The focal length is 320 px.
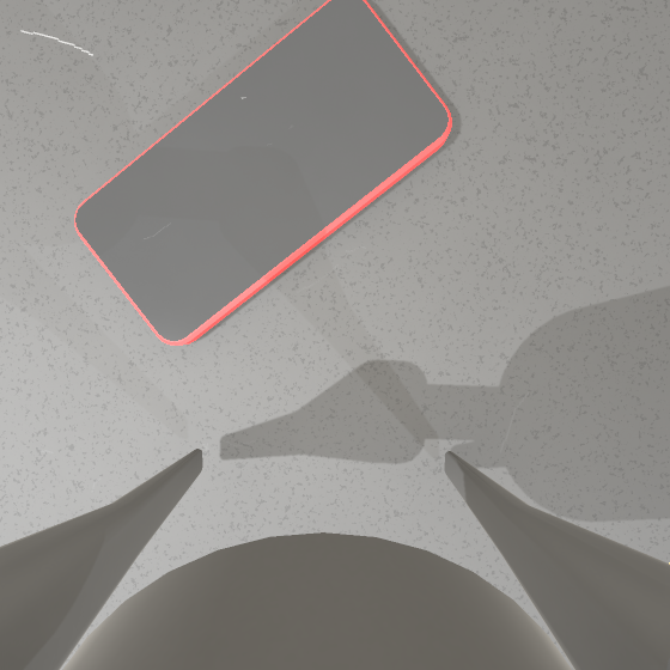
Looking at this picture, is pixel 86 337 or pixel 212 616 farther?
pixel 86 337

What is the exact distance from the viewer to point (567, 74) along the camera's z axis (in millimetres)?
142

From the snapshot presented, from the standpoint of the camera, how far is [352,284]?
147mm

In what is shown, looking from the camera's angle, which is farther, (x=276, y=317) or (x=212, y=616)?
(x=276, y=317)

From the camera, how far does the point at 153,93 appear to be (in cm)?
14.7

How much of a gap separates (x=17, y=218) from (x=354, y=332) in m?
0.165

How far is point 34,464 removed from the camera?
0.504 ft

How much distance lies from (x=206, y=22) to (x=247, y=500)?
0.717ft

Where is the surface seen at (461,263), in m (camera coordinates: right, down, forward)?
(0.057, -0.032, 0.146)

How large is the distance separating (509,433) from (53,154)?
245 mm

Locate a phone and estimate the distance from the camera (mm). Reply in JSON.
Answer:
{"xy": [263, 170], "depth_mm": 138}

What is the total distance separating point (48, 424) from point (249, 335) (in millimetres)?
105

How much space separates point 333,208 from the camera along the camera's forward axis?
13.8cm

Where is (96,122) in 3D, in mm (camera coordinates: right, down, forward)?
(-109, -97, 148)

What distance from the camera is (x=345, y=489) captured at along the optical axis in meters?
0.150

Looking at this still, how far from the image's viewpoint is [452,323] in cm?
14.7

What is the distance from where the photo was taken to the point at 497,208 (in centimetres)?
14.4
